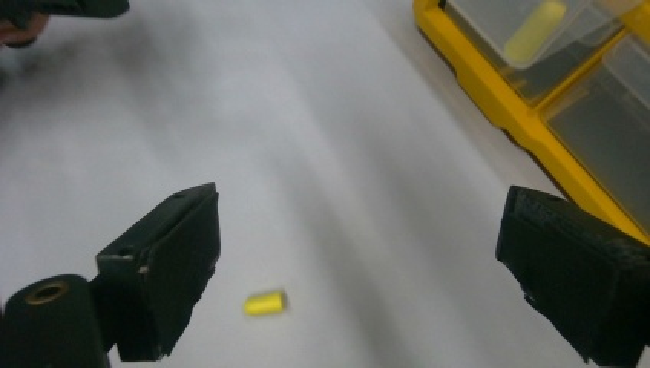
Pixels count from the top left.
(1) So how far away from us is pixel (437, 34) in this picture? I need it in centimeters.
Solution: 27.5 cm
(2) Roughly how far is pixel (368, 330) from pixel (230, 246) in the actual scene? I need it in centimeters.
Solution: 10.7 cm
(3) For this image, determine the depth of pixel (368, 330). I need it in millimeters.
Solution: 214 mm
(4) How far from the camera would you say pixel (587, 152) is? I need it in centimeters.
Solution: 22.0 cm
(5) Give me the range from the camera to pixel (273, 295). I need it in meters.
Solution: 0.210 m
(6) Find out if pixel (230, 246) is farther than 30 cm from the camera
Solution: no
